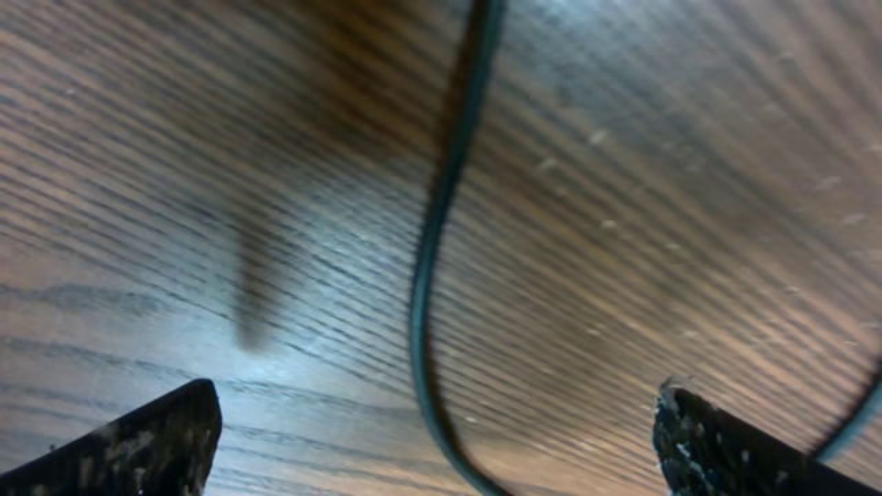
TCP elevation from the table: 2 centimetres.
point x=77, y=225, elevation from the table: 0 centimetres.
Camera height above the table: 9 centimetres.
